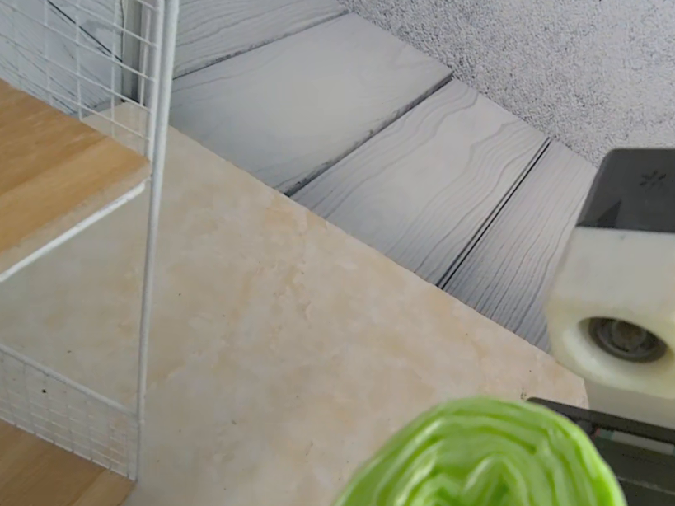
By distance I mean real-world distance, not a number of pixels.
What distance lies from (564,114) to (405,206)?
0.22 m

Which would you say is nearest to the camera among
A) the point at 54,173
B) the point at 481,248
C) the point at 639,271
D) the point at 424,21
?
the point at 639,271

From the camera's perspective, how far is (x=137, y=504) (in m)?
0.42

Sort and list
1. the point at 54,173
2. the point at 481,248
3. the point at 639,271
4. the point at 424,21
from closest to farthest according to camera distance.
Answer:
the point at 639,271 < the point at 54,173 < the point at 424,21 < the point at 481,248

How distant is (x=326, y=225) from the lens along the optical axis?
698mm

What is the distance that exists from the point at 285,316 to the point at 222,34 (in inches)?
12.51

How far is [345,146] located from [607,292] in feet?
2.04

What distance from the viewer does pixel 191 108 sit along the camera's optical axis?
76.1 centimetres

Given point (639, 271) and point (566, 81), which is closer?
point (639, 271)

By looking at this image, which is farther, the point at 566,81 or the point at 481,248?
the point at 481,248

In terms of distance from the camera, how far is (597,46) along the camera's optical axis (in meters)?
0.53

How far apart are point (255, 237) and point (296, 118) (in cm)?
15.2

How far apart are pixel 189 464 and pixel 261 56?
1.413 feet

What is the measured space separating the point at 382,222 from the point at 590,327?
62.6 cm

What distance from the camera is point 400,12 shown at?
61.0 centimetres

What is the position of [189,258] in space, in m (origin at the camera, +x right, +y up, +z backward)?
(-0.130, -0.009, -0.600)

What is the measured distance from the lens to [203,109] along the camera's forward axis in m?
0.75

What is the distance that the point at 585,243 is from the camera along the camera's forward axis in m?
0.10

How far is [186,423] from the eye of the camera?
0.47 metres

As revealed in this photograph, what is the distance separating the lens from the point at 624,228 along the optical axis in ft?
0.31

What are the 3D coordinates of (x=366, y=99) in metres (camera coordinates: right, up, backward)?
(0.042, 0.160, -0.664)

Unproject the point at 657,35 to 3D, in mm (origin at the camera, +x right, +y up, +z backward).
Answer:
(309, 200, -495)
